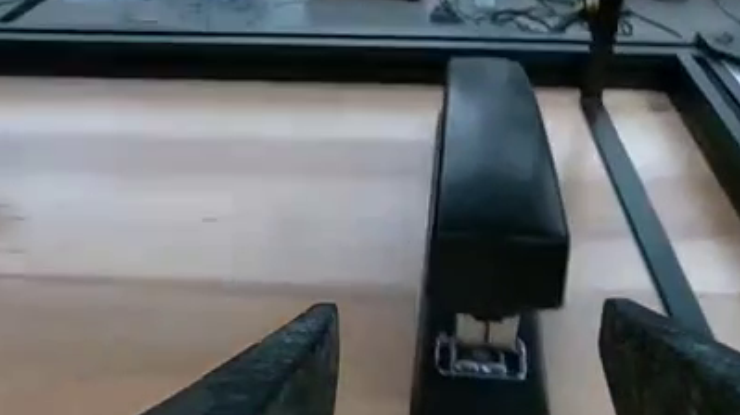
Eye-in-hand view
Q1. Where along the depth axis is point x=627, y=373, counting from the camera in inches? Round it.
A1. Point x=627, y=373 sits about 4 inches away.

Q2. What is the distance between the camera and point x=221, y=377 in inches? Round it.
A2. Around 3 inches.

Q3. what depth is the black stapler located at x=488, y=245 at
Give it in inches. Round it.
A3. It's 5 inches away.

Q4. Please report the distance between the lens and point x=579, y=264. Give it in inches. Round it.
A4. Roughly 8 inches.

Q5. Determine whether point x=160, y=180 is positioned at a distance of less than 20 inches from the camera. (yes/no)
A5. yes

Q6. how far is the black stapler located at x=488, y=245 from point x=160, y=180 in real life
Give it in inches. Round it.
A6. roughly 6 inches

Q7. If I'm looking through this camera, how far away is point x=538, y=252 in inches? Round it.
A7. About 5 inches.

